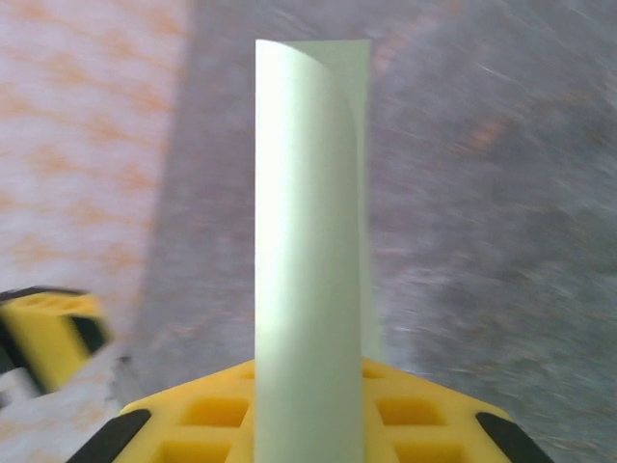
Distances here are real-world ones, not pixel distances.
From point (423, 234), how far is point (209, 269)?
294 mm

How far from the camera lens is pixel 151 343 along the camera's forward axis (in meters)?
0.57

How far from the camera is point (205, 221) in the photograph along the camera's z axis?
48.2cm

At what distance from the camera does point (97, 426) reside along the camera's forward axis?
0.67m

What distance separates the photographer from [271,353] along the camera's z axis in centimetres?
5.1

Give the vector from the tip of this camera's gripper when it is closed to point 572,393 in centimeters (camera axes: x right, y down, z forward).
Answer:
(12.0, 4.1, 7.9)

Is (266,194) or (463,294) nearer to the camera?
(266,194)

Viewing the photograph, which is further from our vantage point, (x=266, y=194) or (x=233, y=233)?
(x=233, y=233)

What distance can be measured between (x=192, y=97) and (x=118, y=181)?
206 millimetres

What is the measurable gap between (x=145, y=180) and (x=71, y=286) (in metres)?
0.21

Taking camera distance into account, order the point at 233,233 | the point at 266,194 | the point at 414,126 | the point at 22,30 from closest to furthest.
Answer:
the point at 266,194
the point at 414,126
the point at 233,233
the point at 22,30

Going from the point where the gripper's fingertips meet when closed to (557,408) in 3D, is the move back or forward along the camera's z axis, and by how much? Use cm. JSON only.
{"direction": "forward", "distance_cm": 8.2}

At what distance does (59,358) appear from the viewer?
0.683 ft

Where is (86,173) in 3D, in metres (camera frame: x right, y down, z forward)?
(-0.373, -0.091, 0.617)

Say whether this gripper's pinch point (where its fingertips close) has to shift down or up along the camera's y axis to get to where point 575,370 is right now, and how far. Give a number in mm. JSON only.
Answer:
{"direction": "down", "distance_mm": 31}

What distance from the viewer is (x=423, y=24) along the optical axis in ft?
0.87

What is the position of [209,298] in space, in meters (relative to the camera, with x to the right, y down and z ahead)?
(-0.122, 0.083, 0.447)

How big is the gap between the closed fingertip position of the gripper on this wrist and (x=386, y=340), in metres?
0.17

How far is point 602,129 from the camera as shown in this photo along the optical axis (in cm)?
17.8

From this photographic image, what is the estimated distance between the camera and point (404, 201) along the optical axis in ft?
0.84

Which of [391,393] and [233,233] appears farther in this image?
[233,233]

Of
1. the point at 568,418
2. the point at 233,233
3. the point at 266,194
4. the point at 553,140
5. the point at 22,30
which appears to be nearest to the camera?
the point at 266,194

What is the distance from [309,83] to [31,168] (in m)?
0.67

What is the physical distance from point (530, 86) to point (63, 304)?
0.29 m

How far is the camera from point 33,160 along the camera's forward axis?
57.0 centimetres

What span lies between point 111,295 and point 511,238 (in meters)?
0.66

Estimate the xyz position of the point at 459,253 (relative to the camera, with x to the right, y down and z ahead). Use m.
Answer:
(0.087, 0.015, 0.223)
